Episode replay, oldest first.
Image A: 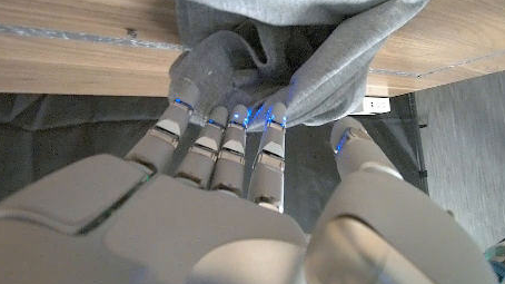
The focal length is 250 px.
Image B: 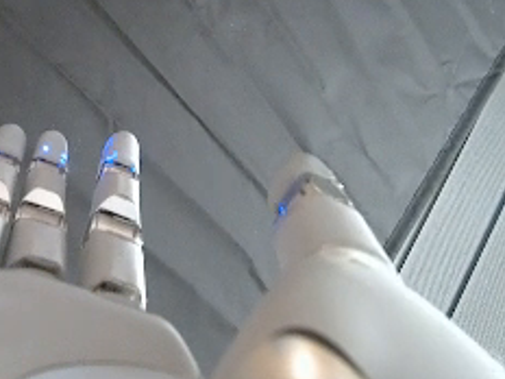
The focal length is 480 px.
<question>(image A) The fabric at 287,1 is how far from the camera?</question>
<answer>18.6 centimetres</answer>
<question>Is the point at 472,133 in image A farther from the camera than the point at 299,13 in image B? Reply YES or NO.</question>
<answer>YES</answer>
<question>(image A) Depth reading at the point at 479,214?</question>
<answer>159.4 centimetres</answer>
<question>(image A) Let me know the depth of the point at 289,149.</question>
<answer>71.7 centimetres</answer>
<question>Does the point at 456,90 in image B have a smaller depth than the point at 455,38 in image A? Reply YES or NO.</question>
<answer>NO</answer>
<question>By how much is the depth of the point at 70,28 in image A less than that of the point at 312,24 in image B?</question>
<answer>52.1 centimetres</answer>
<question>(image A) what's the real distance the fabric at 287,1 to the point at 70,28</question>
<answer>21.6 centimetres</answer>
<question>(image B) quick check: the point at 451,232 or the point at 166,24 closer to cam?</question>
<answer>the point at 166,24</answer>
